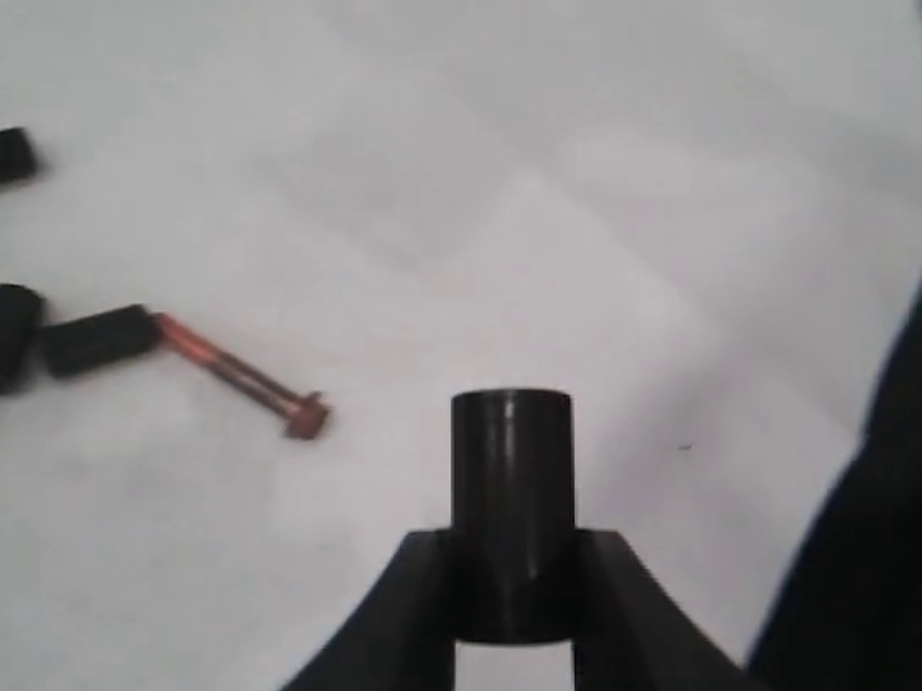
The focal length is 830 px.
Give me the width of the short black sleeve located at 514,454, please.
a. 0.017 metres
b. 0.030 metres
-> a
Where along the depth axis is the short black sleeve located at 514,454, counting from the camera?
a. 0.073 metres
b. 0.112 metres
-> b
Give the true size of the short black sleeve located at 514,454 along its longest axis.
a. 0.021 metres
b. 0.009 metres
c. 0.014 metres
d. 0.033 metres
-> d
